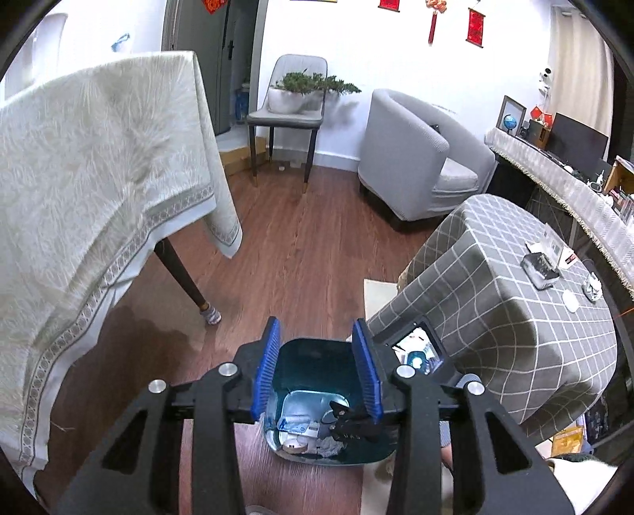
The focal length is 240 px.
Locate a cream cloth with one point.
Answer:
(79, 198)

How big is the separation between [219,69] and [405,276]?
101.29 inches

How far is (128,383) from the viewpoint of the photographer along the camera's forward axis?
0.501 metres

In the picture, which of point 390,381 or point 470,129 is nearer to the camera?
point 390,381

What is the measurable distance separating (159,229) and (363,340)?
350mm

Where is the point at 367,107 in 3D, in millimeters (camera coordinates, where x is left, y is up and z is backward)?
(-358, 1053, -1381)

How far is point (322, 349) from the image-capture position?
443 millimetres

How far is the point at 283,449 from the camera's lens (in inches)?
18.07

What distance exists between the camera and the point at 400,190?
106.8 centimetres

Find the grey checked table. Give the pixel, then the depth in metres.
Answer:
(514, 317), 0.213 metres

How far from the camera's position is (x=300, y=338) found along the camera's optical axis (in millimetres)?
415

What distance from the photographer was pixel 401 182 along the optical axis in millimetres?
1048

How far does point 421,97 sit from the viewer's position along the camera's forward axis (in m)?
1.260

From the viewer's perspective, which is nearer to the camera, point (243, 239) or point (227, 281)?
point (227, 281)

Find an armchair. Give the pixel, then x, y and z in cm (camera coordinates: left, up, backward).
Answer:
(416, 166), at (-44.3, 42.0, -93.9)

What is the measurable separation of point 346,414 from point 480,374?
0.225 meters

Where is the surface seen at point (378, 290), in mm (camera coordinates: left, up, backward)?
(-239, -108, -897)

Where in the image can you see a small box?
(541, 269)

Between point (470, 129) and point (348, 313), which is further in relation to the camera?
point (470, 129)

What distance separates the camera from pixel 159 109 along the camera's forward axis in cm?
22.7

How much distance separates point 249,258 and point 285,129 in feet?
3.666
